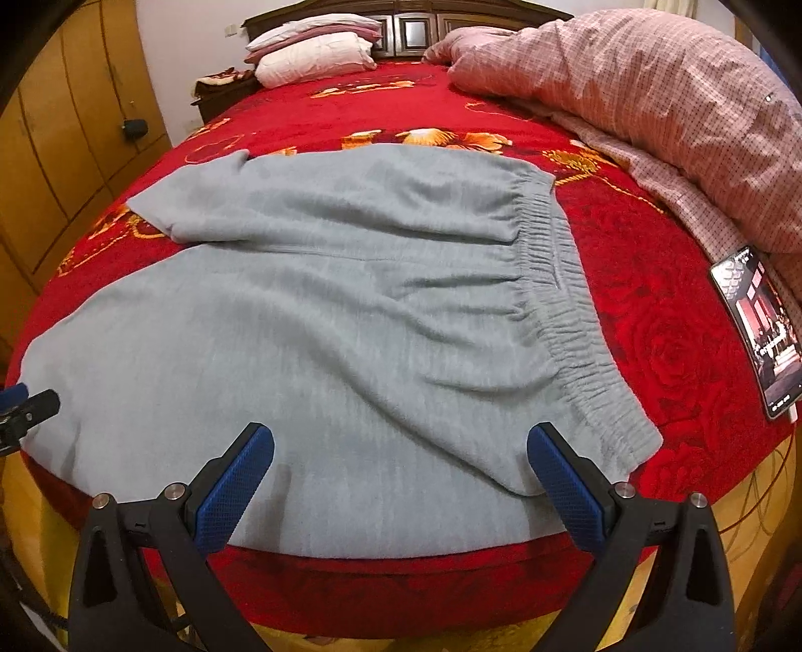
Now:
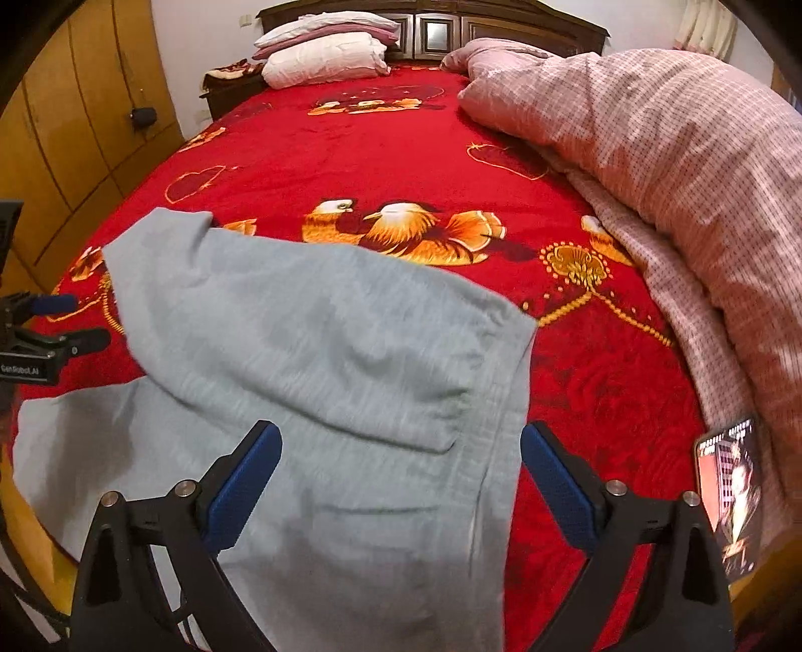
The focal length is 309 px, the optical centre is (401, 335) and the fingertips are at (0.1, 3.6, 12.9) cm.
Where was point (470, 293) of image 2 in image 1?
[498, 160]
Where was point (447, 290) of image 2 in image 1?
[479, 161]
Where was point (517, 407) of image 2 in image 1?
[558, 215]
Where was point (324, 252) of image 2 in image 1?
[368, 148]
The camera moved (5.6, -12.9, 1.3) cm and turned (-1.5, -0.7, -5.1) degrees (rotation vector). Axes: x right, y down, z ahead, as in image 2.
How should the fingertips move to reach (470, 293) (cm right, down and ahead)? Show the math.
In image 1: (498, 160)
Lens distortion: too large to triangulate
Depth ≈ 22.6 cm
Right of the camera = (x - centre x) · depth / focal length = (470 - 401) · 22.6 / 309 = 5.0 cm
Down from the camera = (y - centre y) · depth / focal length = (293 - 335) · 22.6 / 309 = -3.1 cm
Offset = (right, down, depth) - fingertips = (5.0, -3.1, 22.6) - (0.1, 3.6, 12.9) = (4.9, -6.7, 9.7) cm
Between the fingers? no
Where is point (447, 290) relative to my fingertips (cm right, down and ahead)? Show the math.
In image 1: (479, 161)
Lens distortion: too large to triangulate
Depth ≈ 22.9 cm
Right of the camera = (x - centre x) · depth / focal length = (447 - 401) · 22.9 / 309 = 3.4 cm
Down from the camera = (y - centre y) · depth / focal length = (290 - 335) · 22.9 / 309 = -3.3 cm
Offset = (right, down, depth) - fingertips = (3.4, -3.3, 22.9) - (0.1, 3.6, 12.9) = (3.3, -6.9, 10.0) cm
Between the fingers? no
